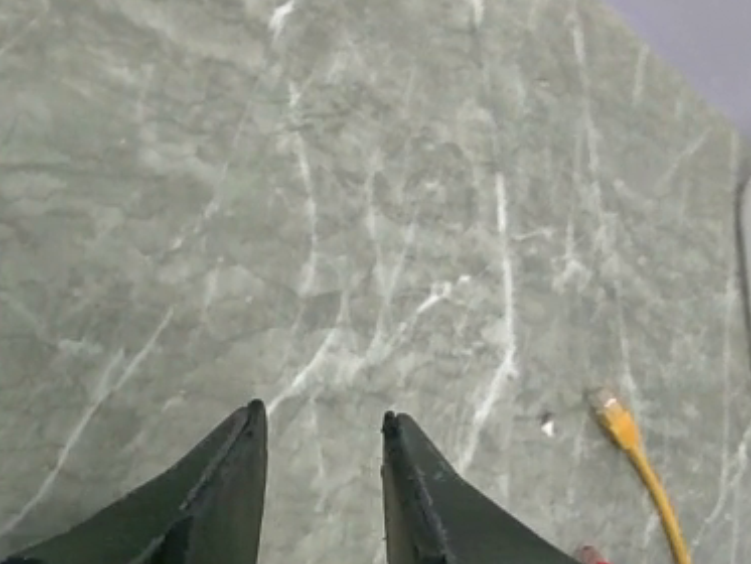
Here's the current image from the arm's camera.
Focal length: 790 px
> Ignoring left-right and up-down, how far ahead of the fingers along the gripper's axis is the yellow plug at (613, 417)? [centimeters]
14.6 centimeters
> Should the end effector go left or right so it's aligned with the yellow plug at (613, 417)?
right
